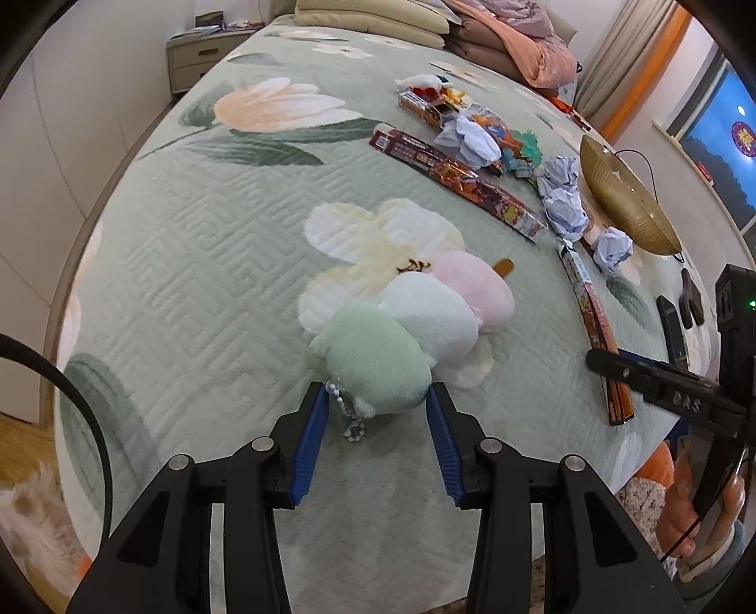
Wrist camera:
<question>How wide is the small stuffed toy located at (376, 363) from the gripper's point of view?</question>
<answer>About 1.5 in across.</answer>
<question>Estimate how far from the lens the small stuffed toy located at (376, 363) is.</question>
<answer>4.6 in or so.</answer>
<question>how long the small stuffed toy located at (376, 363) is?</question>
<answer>It's 2.1 in long.</answer>
